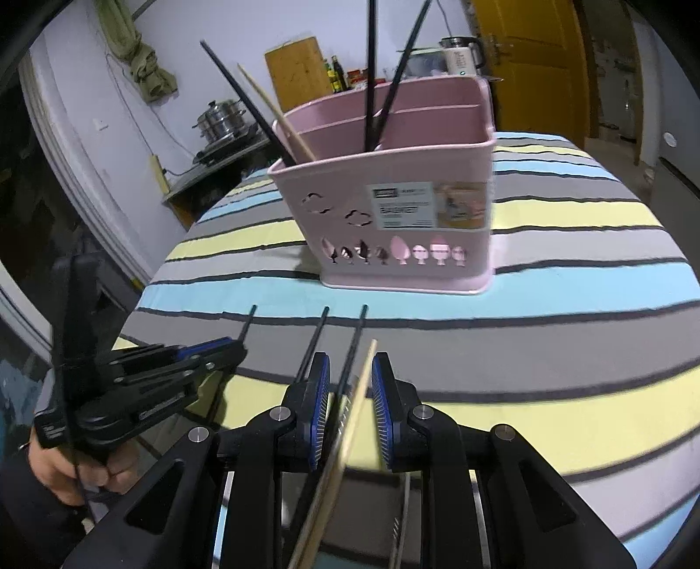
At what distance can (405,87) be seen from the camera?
0.531ft

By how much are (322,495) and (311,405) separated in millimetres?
87

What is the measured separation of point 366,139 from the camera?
15.2 cm

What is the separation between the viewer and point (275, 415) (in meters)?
0.077

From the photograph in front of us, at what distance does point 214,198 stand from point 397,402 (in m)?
1.563

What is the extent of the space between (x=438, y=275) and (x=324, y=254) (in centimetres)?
8.9

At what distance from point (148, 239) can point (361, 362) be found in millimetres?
1350

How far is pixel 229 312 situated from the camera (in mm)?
249

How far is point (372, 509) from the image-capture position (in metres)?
0.111

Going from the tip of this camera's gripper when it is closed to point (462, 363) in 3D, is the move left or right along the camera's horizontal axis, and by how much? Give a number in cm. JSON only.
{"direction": "right", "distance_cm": 6.9}

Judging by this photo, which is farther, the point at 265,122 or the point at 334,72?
the point at 334,72

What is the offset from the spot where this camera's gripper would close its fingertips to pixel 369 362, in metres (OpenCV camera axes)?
(0.013, 0.008, 0.043)

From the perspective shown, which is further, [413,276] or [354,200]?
[413,276]

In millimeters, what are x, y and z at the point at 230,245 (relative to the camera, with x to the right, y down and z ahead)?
(-162, -66, 343)

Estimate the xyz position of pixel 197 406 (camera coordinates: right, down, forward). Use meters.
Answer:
(-0.127, 0.095, 0.186)

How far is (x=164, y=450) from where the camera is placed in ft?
0.535

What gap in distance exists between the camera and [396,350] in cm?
17.2

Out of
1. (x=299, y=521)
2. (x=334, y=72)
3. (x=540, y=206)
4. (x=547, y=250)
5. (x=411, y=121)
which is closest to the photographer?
(x=299, y=521)

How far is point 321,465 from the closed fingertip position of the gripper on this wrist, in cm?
6.7

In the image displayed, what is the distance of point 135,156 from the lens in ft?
2.995

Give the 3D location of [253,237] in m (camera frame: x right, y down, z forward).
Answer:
(-0.124, -0.073, 0.333)

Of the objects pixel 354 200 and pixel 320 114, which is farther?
pixel 320 114

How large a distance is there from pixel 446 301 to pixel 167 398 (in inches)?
7.48

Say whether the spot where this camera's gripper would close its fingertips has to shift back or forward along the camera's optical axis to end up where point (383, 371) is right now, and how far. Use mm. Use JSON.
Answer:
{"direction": "back", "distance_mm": 25}

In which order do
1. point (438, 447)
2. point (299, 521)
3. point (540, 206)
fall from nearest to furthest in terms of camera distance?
point (438, 447) < point (299, 521) < point (540, 206)

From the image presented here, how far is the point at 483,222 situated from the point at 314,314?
0.142 m

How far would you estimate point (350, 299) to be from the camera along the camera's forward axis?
0.699 ft
